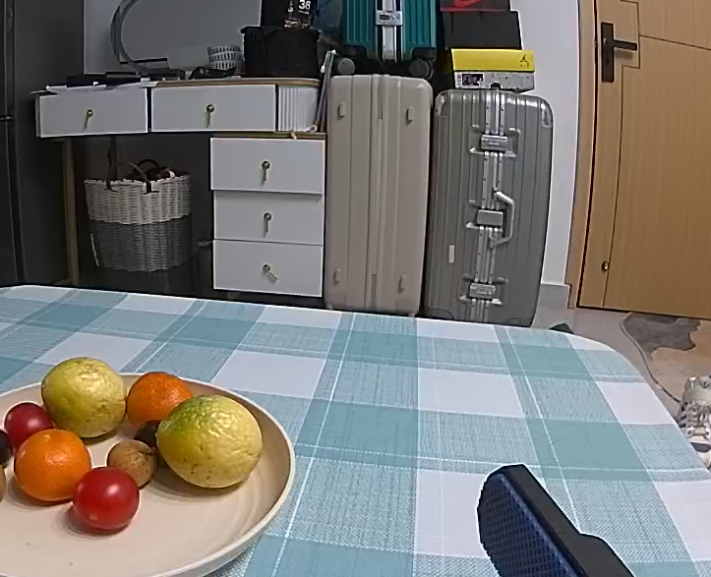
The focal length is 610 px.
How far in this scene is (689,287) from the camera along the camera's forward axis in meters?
2.196

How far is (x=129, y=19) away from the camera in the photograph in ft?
6.750

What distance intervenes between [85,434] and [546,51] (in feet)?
7.053

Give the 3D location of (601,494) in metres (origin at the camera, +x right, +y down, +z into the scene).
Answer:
(0.147, 0.115, 0.316)

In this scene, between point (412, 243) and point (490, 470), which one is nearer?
point (490, 470)

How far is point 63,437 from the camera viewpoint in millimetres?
269

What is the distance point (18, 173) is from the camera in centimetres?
182.4

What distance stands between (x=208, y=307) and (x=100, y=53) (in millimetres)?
2043

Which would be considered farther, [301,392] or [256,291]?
[256,291]

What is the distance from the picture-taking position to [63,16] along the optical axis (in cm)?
197.2

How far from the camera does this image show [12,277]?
6.227 ft

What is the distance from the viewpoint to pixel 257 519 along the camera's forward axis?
0.270m

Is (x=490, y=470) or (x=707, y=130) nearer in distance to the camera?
(x=490, y=470)

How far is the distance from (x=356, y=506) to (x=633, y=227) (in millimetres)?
2187

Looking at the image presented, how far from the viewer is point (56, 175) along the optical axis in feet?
6.586

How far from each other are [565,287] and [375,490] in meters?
2.091

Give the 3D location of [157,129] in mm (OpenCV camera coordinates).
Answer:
(-591, -494, 1737)

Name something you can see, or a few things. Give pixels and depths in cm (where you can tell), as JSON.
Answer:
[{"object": "cream plate", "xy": [203, 539]}, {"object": "fruits", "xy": [54, 465], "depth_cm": 25.8}]
